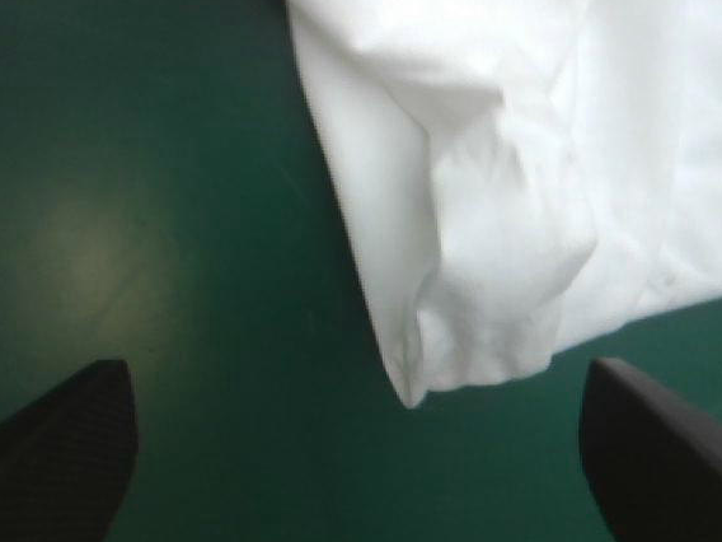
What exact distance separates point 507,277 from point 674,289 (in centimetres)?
8.3

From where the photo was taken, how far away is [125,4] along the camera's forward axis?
185 mm

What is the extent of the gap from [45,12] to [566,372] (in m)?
0.201

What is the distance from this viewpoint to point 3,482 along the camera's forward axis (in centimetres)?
8.0

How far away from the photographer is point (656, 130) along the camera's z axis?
0.193 meters

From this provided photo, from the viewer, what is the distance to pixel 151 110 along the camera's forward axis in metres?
0.195

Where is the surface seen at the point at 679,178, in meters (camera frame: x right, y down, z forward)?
(0.101, -0.029, 0.200)

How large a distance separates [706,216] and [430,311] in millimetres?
102

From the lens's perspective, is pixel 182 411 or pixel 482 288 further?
pixel 182 411

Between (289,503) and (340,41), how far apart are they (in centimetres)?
15.7

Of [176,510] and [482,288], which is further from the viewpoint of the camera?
[176,510]

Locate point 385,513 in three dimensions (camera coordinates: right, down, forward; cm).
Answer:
(0.9, 8.5, 22.8)

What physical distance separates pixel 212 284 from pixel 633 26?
15.4cm

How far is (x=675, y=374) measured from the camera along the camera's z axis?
0.217 m

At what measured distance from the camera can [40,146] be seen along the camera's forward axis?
198 millimetres

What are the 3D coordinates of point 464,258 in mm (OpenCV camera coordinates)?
(25, -3, 154)

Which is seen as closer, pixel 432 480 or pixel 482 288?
pixel 482 288

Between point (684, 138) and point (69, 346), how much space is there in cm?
21.0

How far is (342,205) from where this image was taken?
197mm

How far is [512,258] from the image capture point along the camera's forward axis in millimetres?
153

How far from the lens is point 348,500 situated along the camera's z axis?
0.745 feet
